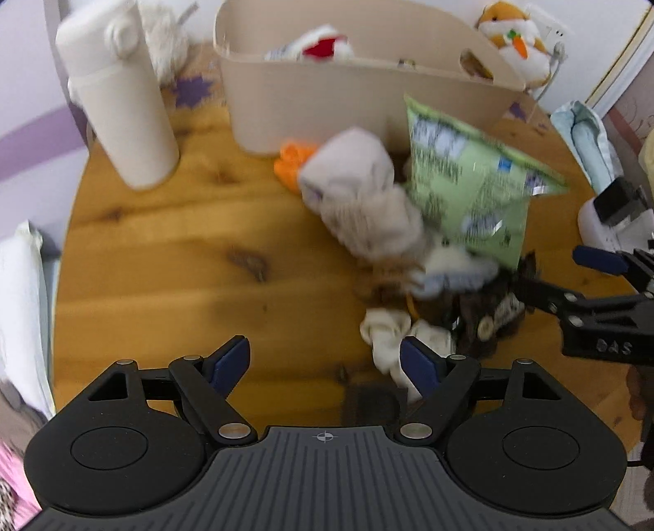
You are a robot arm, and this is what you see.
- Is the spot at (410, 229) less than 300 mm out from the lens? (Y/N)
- Y
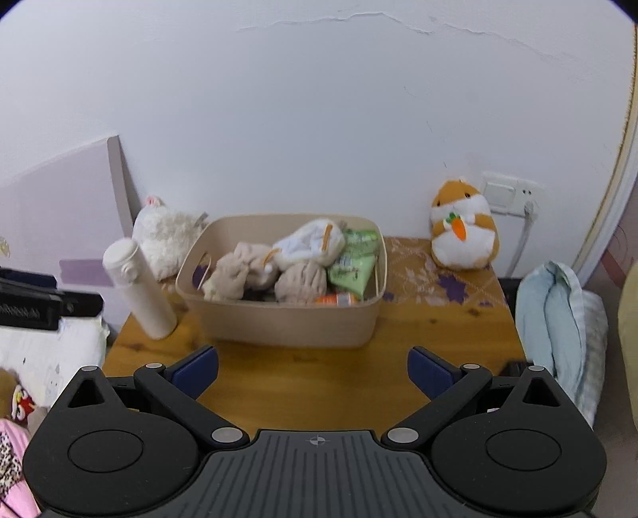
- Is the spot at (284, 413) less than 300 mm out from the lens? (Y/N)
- N
